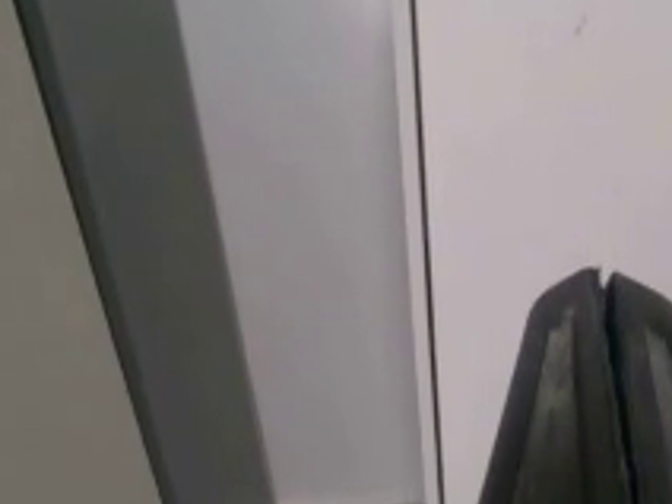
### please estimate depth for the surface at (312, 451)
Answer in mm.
Close to 1114 mm.

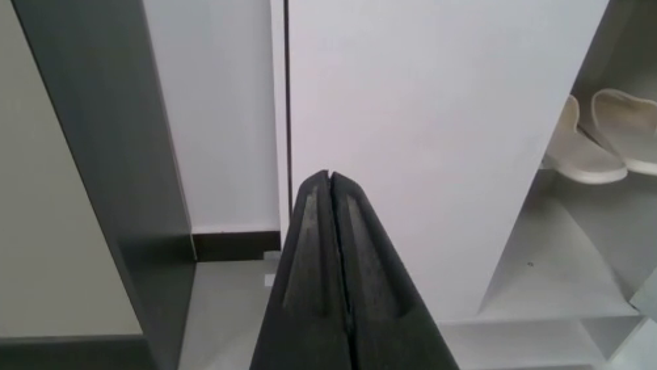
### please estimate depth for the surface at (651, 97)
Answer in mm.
Close to 596 mm.

